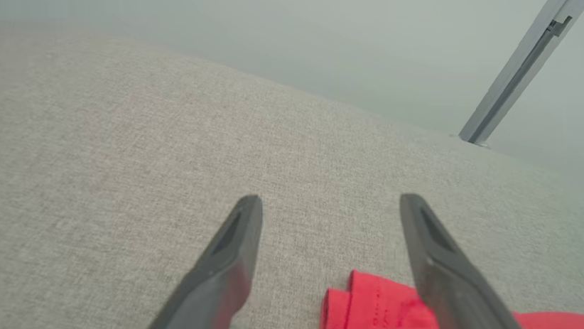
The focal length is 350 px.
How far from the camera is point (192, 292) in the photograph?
0.243 feet

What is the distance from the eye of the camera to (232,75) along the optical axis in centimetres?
34.8

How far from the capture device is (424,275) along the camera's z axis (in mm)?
78

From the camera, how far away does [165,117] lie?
25.8 centimetres

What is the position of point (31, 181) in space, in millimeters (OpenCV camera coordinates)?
(-131, 9, 190)

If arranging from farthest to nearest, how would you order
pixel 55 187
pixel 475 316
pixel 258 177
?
pixel 258 177 > pixel 55 187 > pixel 475 316

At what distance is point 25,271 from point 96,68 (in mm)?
190

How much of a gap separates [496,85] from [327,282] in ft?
1.960

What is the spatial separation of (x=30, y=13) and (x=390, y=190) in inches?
27.64

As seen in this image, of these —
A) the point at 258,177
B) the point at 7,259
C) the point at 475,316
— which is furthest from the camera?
the point at 258,177

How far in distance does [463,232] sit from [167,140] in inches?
8.26

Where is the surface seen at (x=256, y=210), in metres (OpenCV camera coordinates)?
(-0.010, 0.013, 0.102)

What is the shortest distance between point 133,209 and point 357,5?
0.502 meters

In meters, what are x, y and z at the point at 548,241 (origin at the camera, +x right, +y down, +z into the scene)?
(0.203, 0.061, 0.245)

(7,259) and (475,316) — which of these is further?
(7,259)

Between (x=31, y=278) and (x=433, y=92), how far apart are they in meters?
0.630

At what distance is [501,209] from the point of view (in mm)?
262

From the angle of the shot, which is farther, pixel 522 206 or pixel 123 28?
pixel 123 28

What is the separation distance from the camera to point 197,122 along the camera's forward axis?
0.860ft

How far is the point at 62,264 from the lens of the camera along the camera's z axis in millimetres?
158

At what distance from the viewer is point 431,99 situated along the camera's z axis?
63.2cm

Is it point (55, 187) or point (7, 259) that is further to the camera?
point (55, 187)

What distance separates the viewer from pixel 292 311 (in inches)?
6.30
